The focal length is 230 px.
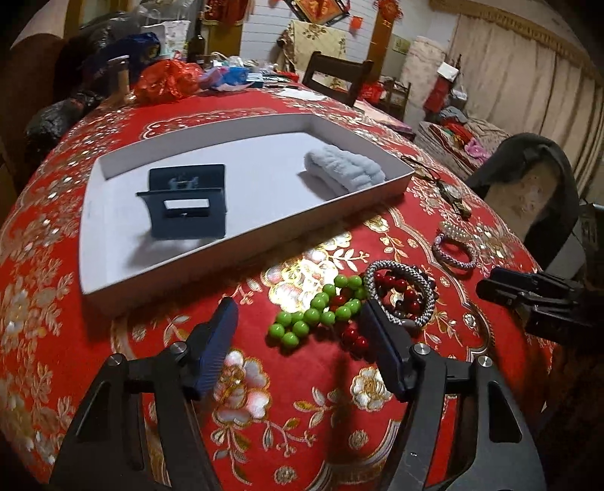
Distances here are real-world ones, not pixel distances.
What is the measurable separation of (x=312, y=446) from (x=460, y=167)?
270.7cm

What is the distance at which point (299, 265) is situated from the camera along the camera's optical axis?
0.564 feet

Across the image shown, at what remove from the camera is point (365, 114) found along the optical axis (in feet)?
6.046

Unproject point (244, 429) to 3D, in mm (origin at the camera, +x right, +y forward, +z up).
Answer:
(-28, 91, -95)

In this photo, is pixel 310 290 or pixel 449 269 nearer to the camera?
pixel 310 290

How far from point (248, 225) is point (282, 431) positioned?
0.498 ft

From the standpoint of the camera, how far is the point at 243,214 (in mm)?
197

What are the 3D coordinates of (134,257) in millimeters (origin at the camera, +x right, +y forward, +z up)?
(-128, 149, -8)

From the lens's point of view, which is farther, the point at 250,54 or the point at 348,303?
the point at 250,54

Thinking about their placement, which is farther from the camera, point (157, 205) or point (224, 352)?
point (157, 205)

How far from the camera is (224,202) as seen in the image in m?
0.162

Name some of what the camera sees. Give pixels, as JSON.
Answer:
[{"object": "green bead bracelet", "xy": [316, 314]}]

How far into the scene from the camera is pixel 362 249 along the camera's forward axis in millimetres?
193

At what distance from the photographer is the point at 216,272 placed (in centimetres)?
15.3

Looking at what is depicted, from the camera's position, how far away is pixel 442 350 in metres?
0.136

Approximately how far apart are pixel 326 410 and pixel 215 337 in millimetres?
75

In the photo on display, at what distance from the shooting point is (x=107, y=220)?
0.552ft

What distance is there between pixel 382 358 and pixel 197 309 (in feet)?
0.365
